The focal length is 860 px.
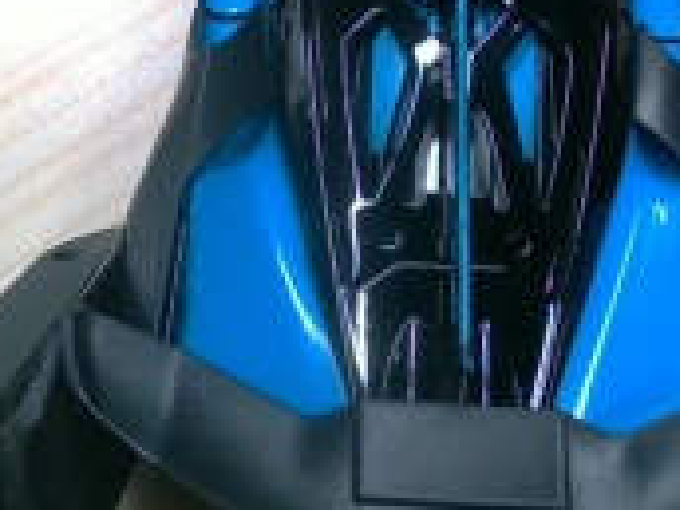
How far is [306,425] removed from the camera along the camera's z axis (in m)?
0.065

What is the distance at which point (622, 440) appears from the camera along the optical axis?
6.5 cm

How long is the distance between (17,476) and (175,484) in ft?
0.118

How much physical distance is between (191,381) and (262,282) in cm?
1.3

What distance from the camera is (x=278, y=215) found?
0.261 feet

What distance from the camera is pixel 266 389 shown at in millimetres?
71

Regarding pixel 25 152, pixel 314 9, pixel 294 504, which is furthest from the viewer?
pixel 25 152

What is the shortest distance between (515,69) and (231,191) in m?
0.029

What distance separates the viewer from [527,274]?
0.244 ft

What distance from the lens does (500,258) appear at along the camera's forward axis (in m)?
0.075

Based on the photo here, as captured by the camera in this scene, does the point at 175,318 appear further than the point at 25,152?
No

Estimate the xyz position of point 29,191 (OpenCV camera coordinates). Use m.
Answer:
(-0.044, -0.009, 0.121)

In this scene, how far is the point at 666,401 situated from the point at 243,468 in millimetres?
35

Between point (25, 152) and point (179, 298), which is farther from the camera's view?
point (25, 152)

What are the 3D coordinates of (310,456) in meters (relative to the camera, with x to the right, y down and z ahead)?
(-0.002, 0.015, 0.063)

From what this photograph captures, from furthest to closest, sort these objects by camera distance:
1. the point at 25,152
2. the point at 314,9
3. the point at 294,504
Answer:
1. the point at 25,152
2. the point at 314,9
3. the point at 294,504

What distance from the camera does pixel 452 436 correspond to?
6.5 cm

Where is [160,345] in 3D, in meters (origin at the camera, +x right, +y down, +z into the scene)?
(-0.014, 0.007, 0.069)

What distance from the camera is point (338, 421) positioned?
65 mm

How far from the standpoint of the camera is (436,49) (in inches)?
3.22

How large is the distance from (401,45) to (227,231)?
2.5cm

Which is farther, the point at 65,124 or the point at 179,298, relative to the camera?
the point at 65,124
